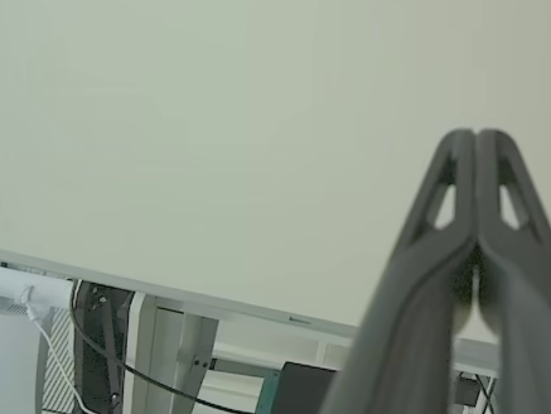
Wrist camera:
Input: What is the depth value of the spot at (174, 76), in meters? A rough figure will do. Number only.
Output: 0.81
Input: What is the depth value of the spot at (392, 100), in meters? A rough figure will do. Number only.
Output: 0.77
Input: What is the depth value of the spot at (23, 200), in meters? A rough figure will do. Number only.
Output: 0.98
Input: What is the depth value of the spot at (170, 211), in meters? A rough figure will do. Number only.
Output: 0.95
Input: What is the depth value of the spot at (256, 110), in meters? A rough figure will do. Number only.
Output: 0.82
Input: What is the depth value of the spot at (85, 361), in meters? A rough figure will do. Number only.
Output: 1.22
